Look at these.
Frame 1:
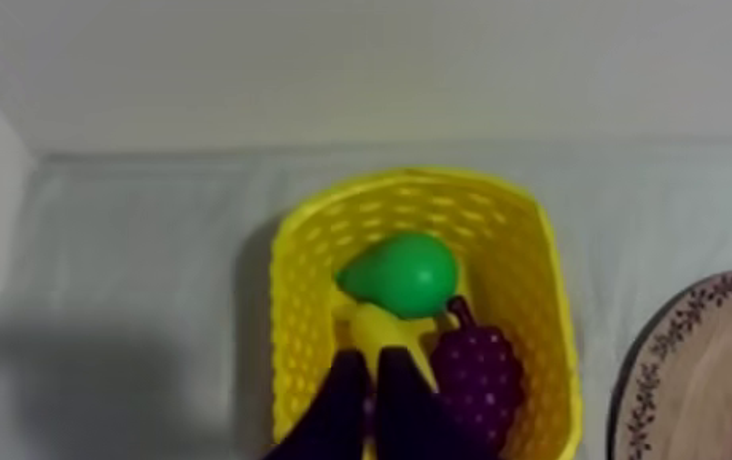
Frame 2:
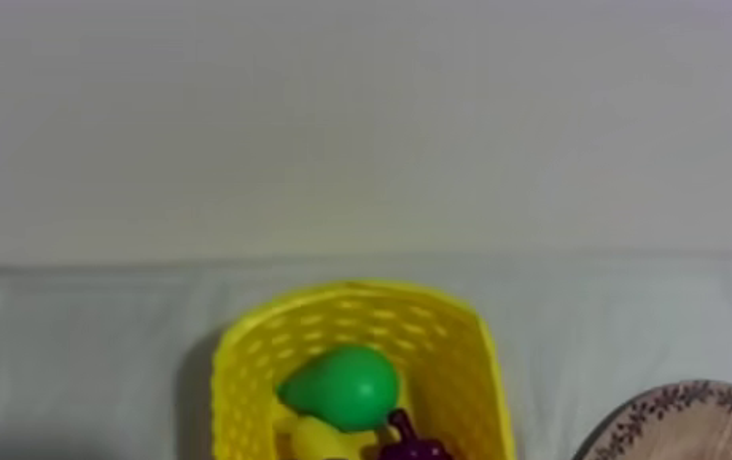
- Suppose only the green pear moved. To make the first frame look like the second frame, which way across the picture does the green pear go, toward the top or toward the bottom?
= toward the bottom
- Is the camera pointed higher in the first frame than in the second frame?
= no
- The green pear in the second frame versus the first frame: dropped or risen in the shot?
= dropped
